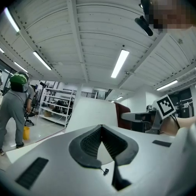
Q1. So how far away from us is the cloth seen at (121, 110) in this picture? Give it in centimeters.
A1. 21.4cm

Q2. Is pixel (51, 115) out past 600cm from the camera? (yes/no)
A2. No

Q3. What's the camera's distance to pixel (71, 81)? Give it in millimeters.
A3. 3406mm

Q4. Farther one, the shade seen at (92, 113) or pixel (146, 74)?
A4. Pixel (146, 74)

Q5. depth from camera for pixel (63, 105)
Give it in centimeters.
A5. 286.0cm

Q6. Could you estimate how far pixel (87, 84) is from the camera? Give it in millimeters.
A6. 3453mm

